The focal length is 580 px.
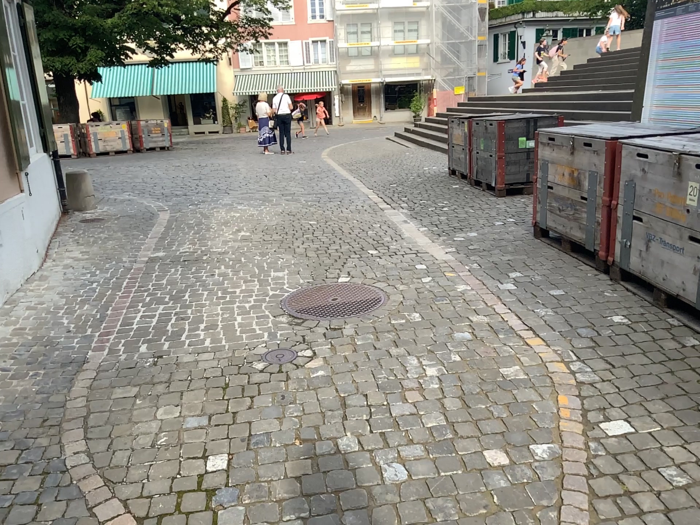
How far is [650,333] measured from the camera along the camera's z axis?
318cm

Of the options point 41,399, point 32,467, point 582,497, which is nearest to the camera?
point 582,497

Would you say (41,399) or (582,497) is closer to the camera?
(582,497)

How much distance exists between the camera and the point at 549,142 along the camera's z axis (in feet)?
15.5

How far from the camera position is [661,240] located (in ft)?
11.2

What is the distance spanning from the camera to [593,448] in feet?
7.40

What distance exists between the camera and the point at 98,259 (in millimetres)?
4941

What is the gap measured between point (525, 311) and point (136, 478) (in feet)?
7.80

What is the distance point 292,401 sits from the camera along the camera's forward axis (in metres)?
2.69

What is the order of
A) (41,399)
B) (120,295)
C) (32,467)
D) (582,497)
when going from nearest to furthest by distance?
(582,497) < (32,467) < (41,399) < (120,295)

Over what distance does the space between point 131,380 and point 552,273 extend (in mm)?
2921

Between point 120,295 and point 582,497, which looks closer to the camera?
point 582,497

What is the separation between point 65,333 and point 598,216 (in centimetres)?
364

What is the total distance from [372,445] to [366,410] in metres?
0.27

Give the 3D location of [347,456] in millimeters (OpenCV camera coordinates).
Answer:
(13, 761, 2283)

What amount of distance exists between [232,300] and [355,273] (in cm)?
97

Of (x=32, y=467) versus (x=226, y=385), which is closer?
(x=32, y=467)

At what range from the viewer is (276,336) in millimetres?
3383

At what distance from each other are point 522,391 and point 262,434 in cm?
119

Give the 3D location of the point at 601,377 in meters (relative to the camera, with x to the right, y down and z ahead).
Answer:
(1.22, 0.54, 2.75)

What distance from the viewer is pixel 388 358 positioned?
3.06 metres

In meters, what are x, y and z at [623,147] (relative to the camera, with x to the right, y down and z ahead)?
(1.82, -0.75, 3.78)

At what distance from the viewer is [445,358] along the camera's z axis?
3023mm
